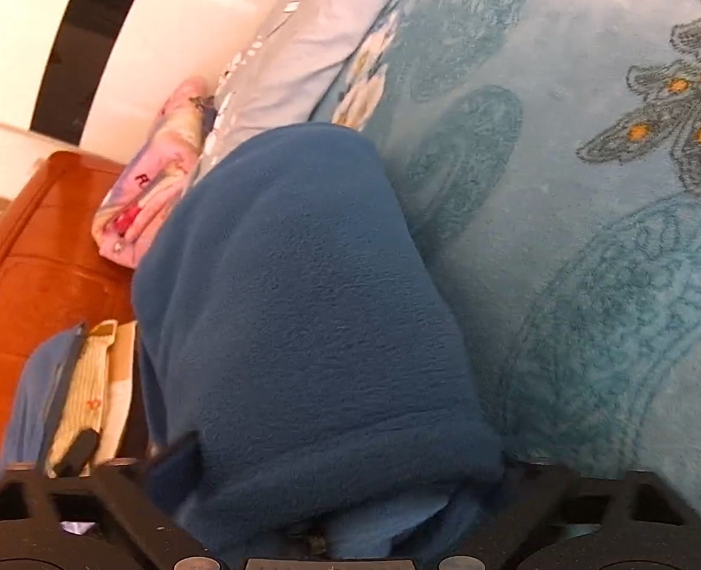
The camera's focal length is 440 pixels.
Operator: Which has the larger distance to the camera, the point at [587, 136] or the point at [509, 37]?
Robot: The point at [509, 37]
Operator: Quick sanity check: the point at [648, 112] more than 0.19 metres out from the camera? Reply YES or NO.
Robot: NO
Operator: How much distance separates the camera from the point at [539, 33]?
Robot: ~0.192 metres
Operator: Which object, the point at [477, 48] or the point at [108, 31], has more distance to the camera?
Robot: The point at [108, 31]
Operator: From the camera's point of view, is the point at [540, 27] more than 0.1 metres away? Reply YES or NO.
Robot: YES
